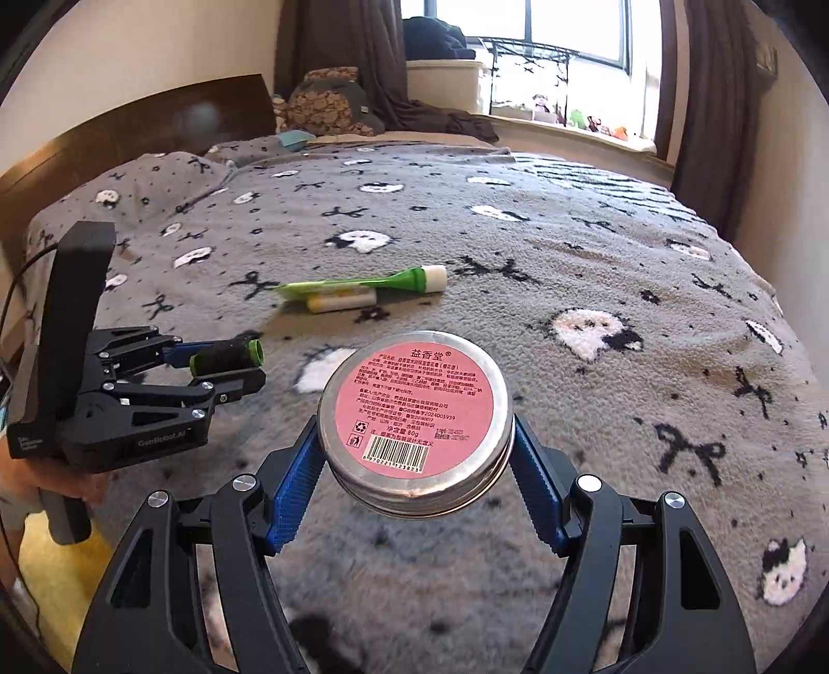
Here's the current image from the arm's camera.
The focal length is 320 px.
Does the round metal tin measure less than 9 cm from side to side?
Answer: Yes
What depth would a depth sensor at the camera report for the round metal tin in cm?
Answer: 9.7 cm
